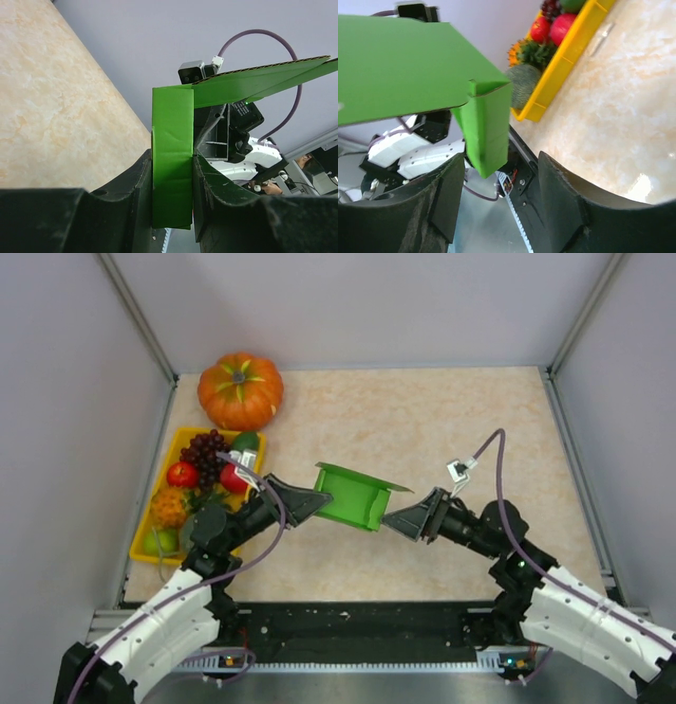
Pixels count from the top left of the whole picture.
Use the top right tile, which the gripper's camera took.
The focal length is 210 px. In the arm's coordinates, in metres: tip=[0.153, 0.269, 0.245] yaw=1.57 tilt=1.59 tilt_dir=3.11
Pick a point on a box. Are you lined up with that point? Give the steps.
Box: pixel (486, 137)
Where the gripper would land, going straight down: (501, 156)
Gap right in the picture ≈ 0.007 m (as if seen from straight overhead; perspective puts the point's pixel left of the landing spot)
Gap up in the picture ≈ 0.005 m
Picture right, in the arm's axes = (cos(yaw), sin(yaw)) = (cos(1.57), sin(1.57)) = (0.001, 1.000)
Picture up, in the arm's axes = (-sin(yaw), cos(yaw)) = (-1.000, 0.001)
Move = gap right × picture right + gap up × picture up = 0.007 × (0.001, 1.000) + 0.005 × (-1.000, 0.001) = (-0.005, 0.007) m
Target = tip + move = (0.153, 0.269) + (-0.005, 0.007) = (0.148, 0.276) m
Length of the move = √((-0.005)² + 0.007²) = 0.009 m
Lined up (within 0.02 m)? 0.009 < 0.02, so yes
